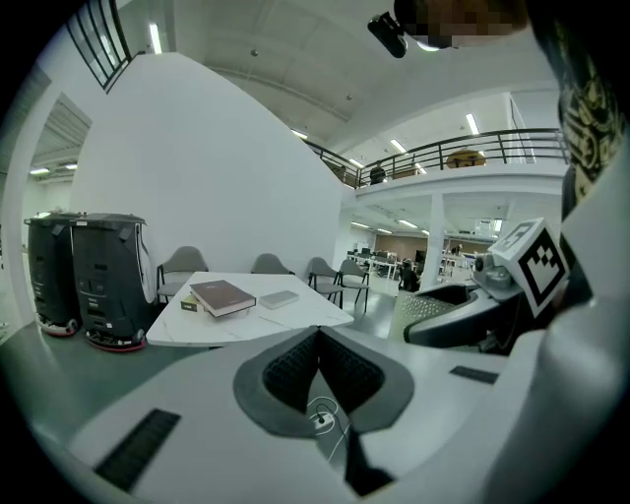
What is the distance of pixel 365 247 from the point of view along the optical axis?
21.516ft

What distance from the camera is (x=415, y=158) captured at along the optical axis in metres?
3.487

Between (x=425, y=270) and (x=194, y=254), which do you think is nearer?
(x=194, y=254)

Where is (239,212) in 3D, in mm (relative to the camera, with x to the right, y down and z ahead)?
(-894, -488, 1595)

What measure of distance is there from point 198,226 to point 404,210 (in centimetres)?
530.7

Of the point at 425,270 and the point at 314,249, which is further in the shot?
the point at 425,270

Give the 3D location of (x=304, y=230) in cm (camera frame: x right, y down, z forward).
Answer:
(-16.0, -32.1, 205.8)

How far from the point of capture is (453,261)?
2340 millimetres

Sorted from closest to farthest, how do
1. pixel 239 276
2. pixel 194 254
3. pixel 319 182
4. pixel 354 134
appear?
1. pixel 239 276
2. pixel 194 254
3. pixel 319 182
4. pixel 354 134

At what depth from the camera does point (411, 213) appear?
448.6cm

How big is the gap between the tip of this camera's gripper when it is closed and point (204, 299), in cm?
48.0

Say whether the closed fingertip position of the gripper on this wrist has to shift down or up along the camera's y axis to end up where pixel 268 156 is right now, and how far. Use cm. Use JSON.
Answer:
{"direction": "up", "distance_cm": 130.5}

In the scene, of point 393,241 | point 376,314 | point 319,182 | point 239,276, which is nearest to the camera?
point 239,276

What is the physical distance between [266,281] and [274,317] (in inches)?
17.10

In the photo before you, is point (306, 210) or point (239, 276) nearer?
point (239, 276)

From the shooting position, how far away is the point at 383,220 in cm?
550.0

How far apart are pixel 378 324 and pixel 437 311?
7.357 feet

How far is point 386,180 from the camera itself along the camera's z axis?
4.029 m

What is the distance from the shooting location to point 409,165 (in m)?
3.337

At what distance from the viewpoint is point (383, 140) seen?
16.511ft

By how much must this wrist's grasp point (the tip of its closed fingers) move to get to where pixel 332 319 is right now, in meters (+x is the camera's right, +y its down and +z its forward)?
(0.055, 0.204, 0.439)

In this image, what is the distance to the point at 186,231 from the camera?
1.315 metres

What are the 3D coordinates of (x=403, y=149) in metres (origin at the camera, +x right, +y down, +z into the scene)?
(3.573, -4.305, 4.840)

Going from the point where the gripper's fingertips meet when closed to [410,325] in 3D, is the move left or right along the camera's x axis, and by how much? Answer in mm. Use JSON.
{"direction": "right", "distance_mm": 80}

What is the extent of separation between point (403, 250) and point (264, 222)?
6172mm

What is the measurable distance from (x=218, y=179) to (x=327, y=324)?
183.1 centimetres

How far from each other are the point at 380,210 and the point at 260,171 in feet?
14.498
